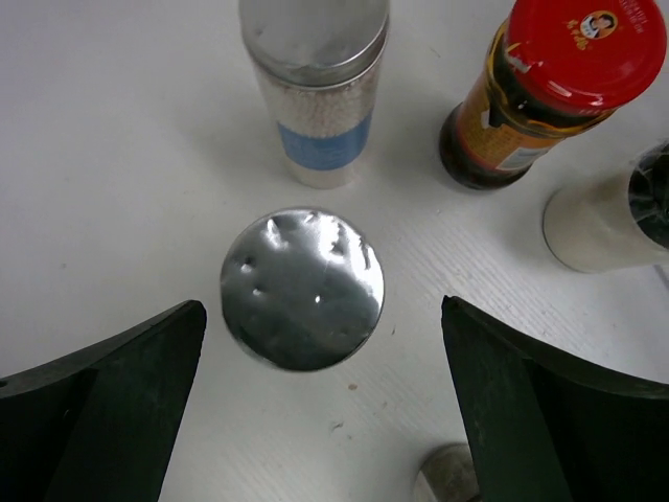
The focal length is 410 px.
side offset the red-lidded brown bottle at (554, 94) (inches): 3.7 to the right
nearest to gripper (the black-capped bottle at (601, 220) | the silver-lidded jar at (302, 289)): silver-lidded jar
gripper advance to level with the red-lidded brown bottle at (554, 94) (inches): 3.0
